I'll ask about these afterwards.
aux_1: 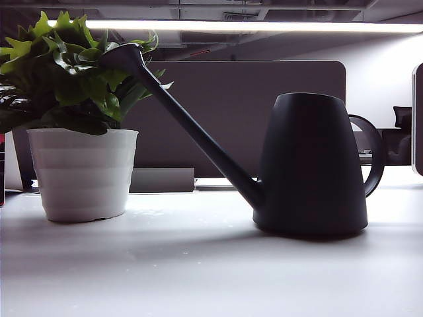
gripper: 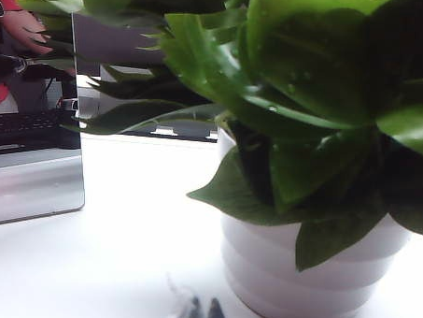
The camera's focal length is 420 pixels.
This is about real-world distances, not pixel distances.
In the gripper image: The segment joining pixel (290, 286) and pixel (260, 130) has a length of 165 mm.
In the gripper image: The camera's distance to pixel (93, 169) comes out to 452 mm.
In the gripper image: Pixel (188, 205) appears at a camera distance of 411 mm.
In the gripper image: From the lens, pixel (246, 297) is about 306 mm away.
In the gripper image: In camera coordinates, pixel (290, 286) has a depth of 272 mm.
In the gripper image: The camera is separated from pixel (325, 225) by 171 mm.
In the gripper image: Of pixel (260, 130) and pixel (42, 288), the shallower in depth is pixel (260, 130).
